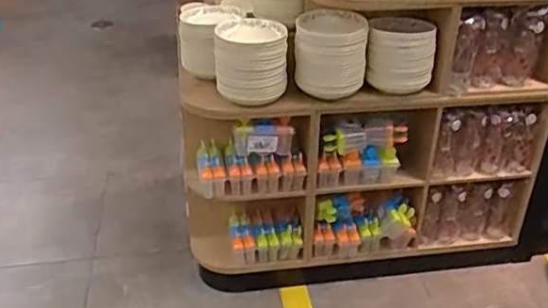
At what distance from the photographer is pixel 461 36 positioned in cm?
182.2

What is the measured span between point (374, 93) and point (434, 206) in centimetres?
57.2

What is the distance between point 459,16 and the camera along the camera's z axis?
1785 mm

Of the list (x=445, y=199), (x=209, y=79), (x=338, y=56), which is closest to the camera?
(x=338, y=56)

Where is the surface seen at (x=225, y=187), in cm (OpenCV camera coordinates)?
(-16.5, 11.5, 197.0)

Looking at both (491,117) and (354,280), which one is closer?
(491,117)

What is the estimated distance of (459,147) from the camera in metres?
2.061

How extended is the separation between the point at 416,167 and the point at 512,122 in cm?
37.5

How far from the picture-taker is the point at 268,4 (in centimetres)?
198.0

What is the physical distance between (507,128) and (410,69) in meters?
0.476

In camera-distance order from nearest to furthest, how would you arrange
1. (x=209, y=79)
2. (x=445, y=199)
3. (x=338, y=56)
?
(x=338, y=56) < (x=209, y=79) < (x=445, y=199)

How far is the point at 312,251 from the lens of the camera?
7.162 ft

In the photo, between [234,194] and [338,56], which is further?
[234,194]

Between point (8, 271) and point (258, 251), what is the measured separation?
99.3cm

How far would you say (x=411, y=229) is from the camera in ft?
7.171

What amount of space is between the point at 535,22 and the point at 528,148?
0.486 m

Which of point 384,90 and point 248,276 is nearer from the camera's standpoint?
point 384,90

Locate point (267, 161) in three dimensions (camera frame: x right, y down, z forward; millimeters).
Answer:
(-20, 25, 1923)

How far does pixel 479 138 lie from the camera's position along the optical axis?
6.749 feet

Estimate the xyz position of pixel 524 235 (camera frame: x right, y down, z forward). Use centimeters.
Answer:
(103.4, 33.4, 235.4)

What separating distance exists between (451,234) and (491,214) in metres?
0.176

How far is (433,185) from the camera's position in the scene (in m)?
2.108

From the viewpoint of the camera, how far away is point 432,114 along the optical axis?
1969 millimetres
